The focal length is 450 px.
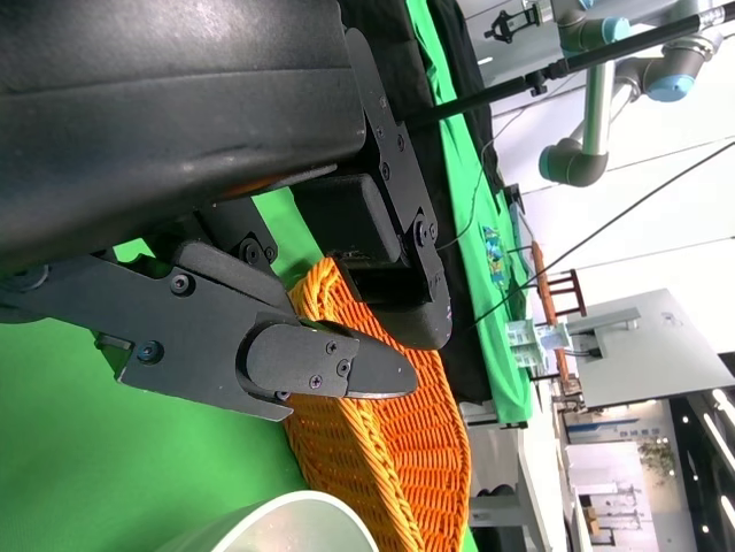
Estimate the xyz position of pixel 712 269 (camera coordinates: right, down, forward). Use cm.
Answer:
(138.5, -2.9, 182.7)

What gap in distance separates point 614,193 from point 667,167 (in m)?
0.21

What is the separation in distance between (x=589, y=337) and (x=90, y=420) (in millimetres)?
1483

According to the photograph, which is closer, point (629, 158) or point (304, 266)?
point (304, 266)

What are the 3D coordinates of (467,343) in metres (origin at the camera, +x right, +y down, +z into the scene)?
(0.190, 0.135, 0.921)

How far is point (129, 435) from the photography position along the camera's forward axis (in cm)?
23.7

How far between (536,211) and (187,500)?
1954 mm

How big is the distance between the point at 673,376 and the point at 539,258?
0.46 m

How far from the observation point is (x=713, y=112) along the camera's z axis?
5.394 feet

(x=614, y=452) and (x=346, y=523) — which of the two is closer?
(x=346, y=523)

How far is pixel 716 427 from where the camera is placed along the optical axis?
464.9 centimetres

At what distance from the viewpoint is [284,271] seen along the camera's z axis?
405 mm

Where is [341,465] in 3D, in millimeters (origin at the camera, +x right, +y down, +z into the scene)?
(-23, 131, 313)

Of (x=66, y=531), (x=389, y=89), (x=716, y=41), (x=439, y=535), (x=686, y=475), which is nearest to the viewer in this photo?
(x=66, y=531)

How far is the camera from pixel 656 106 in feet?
5.52

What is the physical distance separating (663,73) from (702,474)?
16.467ft

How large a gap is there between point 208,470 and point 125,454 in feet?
0.19

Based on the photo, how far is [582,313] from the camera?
1.15 meters

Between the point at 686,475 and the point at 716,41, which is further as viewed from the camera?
the point at 686,475

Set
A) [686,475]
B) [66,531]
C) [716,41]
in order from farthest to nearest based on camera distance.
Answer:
1. [686,475]
2. [716,41]
3. [66,531]

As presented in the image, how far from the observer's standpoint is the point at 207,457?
11.00 inches

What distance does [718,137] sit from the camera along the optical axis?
168.6 cm

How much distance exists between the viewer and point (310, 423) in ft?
1.05
